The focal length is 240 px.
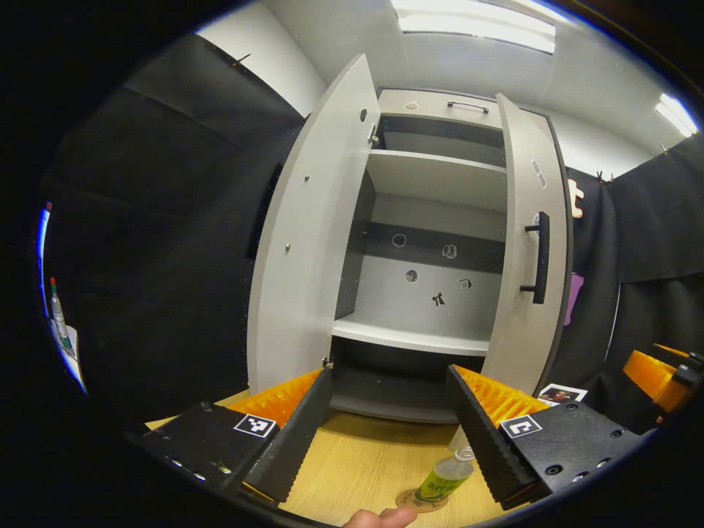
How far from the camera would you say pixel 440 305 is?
653mm

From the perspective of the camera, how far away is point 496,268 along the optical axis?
617mm

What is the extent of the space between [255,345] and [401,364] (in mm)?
587

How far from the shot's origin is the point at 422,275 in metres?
0.669

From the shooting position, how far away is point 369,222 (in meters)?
0.693

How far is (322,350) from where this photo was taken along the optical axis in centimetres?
37.5

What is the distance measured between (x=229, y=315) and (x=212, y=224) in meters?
0.434

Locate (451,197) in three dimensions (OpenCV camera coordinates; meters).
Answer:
(0.281, -0.223, 0.624)

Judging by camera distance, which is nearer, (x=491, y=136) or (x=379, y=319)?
(x=491, y=136)

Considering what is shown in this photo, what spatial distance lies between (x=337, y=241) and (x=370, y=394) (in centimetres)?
42.2

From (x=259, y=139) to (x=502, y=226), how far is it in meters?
1.071

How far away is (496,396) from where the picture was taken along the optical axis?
0.284 feet

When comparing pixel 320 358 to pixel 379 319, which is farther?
pixel 379 319

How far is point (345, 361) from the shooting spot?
68.5 centimetres

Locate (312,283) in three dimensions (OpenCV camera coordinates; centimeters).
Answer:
(-5.3, 2.9, 31.1)

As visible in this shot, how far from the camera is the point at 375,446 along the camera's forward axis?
416 millimetres

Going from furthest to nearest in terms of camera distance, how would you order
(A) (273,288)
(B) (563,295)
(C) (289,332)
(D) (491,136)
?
1. (D) (491,136)
2. (B) (563,295)
3. (C) (289,332)
4. (A) (273,288)
